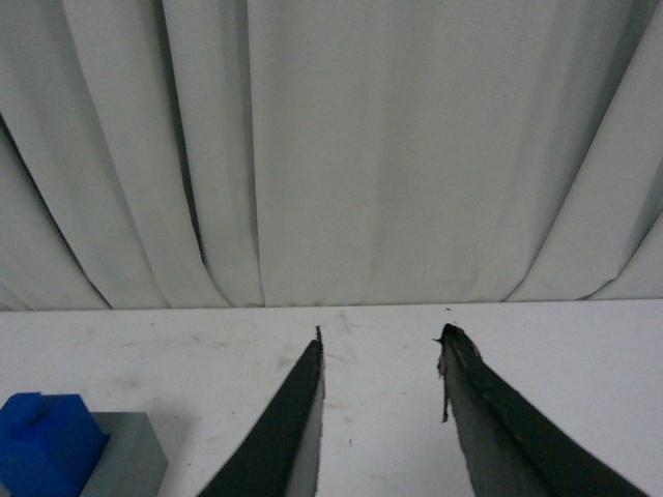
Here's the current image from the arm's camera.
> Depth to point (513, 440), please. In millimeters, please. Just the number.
66
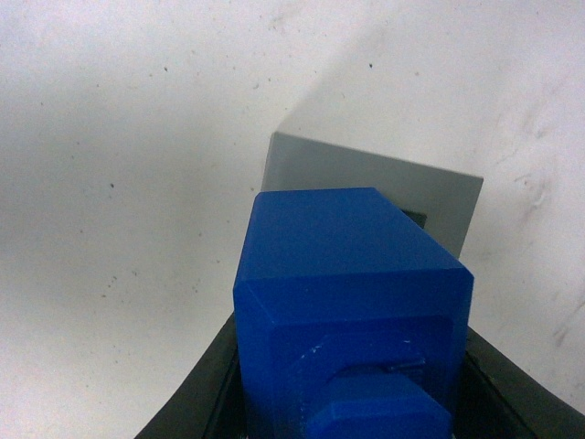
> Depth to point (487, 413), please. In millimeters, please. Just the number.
68
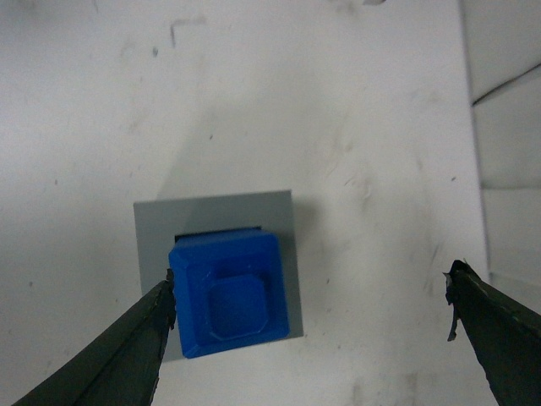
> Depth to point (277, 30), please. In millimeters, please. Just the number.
293
